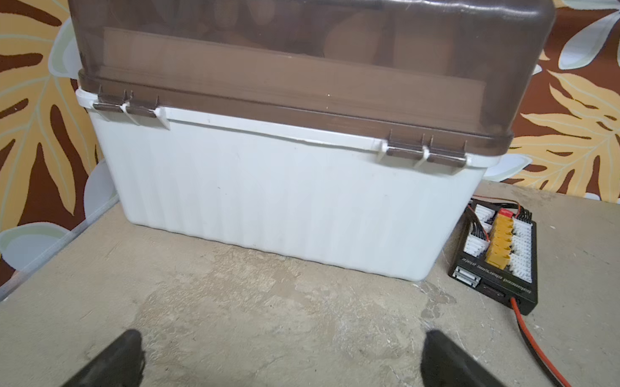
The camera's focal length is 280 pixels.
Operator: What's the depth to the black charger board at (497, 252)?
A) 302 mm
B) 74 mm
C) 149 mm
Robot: A)
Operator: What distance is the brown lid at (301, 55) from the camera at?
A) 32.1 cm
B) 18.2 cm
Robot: B)
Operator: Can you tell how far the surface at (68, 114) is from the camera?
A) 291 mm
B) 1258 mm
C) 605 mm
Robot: A)
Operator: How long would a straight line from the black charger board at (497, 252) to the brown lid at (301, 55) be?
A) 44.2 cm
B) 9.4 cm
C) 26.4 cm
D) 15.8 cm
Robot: C)
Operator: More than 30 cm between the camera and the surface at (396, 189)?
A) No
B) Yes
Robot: A)
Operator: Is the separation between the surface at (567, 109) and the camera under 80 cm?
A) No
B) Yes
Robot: B)
